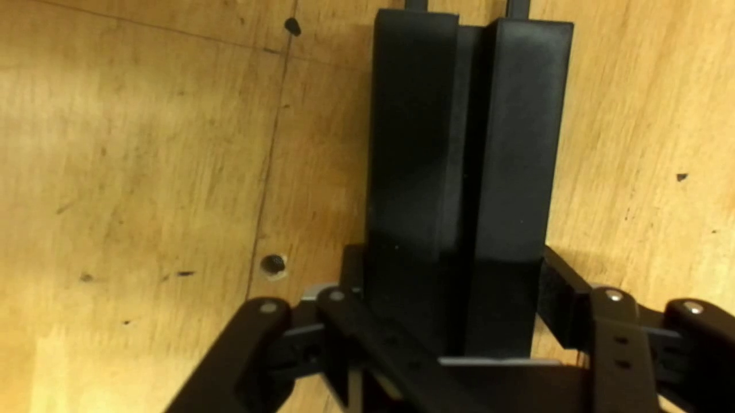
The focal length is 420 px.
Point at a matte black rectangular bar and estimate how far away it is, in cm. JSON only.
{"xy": [529, 43], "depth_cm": 13.1}
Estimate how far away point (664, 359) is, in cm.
11.4
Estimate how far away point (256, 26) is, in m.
0.153
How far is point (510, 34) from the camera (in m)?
0.131
